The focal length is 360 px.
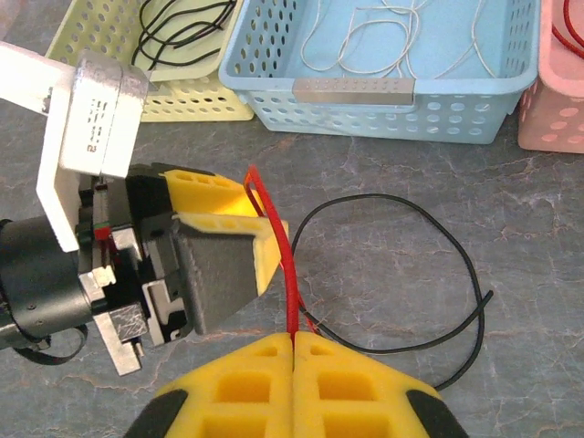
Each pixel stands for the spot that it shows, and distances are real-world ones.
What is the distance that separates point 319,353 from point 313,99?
0.195 metres

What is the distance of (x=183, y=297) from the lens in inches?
6.54

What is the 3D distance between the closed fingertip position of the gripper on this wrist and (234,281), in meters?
0.082

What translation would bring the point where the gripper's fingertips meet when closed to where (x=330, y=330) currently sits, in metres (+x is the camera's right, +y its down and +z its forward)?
(0.025, 0.049, 0.168)

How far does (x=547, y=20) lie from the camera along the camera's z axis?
0.200 meters

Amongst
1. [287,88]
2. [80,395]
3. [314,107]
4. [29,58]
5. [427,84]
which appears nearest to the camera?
[29,58]

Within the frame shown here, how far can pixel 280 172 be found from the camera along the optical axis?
32.1 centimetres

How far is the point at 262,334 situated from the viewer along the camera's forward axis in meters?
0.275

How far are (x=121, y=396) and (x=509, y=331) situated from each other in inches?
11.75

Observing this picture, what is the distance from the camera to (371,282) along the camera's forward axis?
26.4 centimetres

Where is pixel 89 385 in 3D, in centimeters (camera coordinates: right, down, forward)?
(-17.8, 14.6, 30.5)

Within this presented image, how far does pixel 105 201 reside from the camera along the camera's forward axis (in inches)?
6.63

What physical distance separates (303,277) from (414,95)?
15.3 centimetres

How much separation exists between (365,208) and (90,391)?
28.0 centimetres

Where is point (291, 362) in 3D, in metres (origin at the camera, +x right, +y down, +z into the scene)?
(-0.001, 0.030, 0.074)

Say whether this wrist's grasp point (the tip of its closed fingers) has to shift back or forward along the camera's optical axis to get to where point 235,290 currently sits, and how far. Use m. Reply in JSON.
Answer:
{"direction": "forward", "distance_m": 0.079}

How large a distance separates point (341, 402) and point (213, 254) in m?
0.108

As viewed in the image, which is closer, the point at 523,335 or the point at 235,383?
the point at 235,383

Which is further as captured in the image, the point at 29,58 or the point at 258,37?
the point at 258,37

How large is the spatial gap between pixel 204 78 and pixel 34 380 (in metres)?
0.312

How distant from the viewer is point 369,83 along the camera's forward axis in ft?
0.734

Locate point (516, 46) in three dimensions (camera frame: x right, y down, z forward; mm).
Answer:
(151, -116, 241)

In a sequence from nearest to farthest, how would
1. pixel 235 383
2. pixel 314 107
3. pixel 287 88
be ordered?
pixel 235 383, pixel 287 88, pixel 314 107

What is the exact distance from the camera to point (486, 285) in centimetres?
24.0

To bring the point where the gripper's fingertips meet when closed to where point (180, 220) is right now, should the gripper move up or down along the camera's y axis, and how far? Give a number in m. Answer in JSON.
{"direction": "up", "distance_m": 0.033}

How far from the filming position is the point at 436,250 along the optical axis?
0.846 feet

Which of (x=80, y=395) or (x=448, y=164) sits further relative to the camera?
(x=80, y=395)
